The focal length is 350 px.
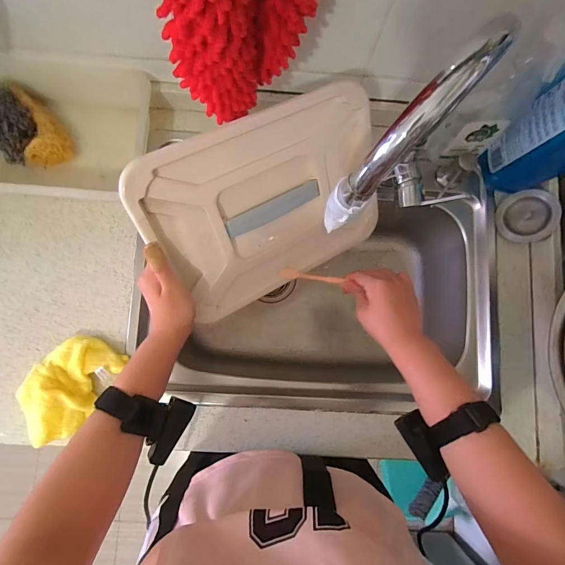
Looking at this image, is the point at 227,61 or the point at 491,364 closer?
the point at 227,61

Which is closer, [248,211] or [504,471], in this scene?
[504,471]

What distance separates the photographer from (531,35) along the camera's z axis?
0.378 metres

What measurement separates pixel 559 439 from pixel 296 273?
446 millimetres

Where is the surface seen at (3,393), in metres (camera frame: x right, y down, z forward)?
(-0.402, 0.160, 0.504)

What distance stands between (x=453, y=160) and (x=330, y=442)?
0.481 metres

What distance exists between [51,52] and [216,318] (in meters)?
0.429

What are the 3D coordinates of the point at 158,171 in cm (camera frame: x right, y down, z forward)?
(-12.4, -11.1, 35.1)

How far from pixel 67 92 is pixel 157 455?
0.531 metres

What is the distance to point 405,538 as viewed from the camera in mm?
405

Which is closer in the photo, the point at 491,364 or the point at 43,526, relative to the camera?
the point at 43,526

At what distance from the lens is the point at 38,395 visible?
482 mm

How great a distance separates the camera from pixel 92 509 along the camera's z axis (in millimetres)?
300

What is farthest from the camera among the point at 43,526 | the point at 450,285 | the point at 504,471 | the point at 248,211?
the point at 450,285

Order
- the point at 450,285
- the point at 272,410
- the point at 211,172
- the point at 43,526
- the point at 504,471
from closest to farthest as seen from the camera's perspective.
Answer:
the point at 43,526 → the point at 504,471 → the point at 211,172 → the point at 272,410 → the point at 450,285

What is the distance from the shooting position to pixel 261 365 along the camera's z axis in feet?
2.343

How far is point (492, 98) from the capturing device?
1.456 ft

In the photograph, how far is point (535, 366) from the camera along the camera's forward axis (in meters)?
0.555

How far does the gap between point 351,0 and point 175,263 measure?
1.167ft

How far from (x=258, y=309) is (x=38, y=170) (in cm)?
44.1

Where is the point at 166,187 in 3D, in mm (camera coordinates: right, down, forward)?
(-120, -98, 361)

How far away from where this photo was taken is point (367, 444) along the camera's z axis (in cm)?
52.9

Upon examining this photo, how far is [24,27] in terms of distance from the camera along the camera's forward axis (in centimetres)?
44.4
